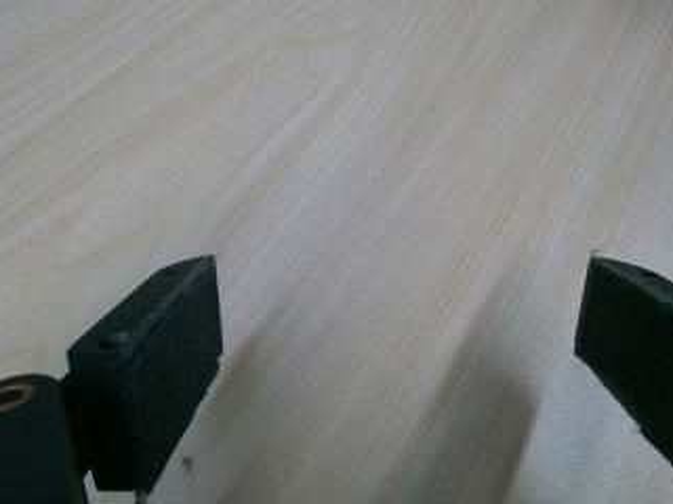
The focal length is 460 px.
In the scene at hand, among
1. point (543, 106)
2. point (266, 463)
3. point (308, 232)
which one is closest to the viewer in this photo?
point (266, 463)

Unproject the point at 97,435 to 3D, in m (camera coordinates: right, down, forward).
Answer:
(-0.034, 0.026, 0.066)

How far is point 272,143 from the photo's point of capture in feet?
0.466

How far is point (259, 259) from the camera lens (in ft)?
0.407

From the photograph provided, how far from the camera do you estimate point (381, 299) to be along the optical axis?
120 mm

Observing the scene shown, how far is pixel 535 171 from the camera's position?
140mm

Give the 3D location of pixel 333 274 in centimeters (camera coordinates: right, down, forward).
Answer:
(-0.1, 0.6, 12.3)

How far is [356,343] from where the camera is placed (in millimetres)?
114

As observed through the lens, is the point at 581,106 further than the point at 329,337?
Yes

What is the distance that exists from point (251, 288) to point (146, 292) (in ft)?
0.143

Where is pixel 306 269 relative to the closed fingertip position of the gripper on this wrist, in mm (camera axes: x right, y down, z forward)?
(-24, -2, 11)

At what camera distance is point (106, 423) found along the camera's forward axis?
2.56 inches

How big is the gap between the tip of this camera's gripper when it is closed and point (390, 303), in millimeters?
10

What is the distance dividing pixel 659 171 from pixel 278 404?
138 millimetres

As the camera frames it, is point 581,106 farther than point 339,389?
Yes

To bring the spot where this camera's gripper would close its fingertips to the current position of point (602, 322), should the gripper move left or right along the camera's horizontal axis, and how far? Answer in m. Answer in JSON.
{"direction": "right", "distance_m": 0.035}

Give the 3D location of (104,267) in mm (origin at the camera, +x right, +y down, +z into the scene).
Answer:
(-61, 4, 122)

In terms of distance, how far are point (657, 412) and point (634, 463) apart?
41mm

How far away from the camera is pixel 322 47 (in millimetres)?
163

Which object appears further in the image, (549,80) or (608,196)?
(549,80)

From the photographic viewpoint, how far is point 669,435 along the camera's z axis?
7.0 cm

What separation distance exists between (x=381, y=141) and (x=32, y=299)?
0.106 m

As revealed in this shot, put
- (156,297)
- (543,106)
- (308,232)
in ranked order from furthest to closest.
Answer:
1. (543,106)
2. (308,232)
3. (156,297)

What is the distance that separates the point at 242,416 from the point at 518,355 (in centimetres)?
6.9

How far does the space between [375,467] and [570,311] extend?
0.215 ft

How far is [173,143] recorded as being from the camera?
141 millimetres

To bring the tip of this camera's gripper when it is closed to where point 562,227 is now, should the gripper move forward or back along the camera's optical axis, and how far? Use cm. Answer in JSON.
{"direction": "forward", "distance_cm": 1.9}
